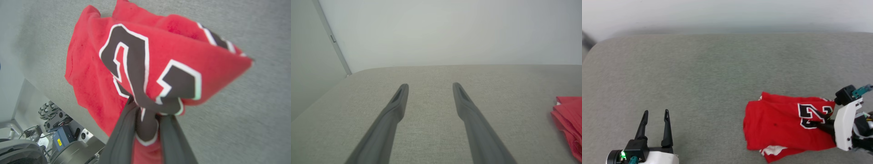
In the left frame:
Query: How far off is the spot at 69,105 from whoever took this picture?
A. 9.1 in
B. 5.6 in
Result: A
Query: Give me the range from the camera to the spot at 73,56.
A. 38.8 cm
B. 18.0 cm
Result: B
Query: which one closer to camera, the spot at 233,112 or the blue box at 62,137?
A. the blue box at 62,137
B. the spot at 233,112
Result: B
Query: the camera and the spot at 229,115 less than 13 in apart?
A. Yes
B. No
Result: A
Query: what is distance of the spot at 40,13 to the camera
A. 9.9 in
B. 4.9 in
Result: A
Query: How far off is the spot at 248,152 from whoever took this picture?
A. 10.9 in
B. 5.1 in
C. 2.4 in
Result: B
